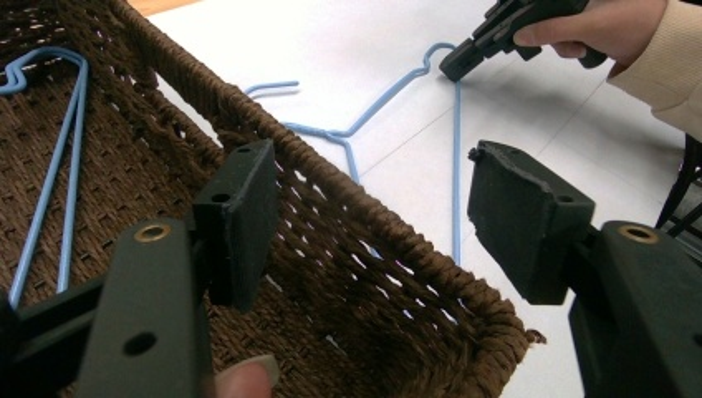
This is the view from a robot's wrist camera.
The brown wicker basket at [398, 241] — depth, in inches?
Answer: Roughly 4.7 in.
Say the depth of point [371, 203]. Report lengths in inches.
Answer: It's about 4.9 in away.
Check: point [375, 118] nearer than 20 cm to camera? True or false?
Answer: false
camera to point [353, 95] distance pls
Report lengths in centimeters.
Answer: Estimated at 34.7 cm.
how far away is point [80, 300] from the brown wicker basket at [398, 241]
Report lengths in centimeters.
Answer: Just about 8.5 cm.
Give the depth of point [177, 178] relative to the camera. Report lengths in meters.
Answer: Maybe 0.255 m.
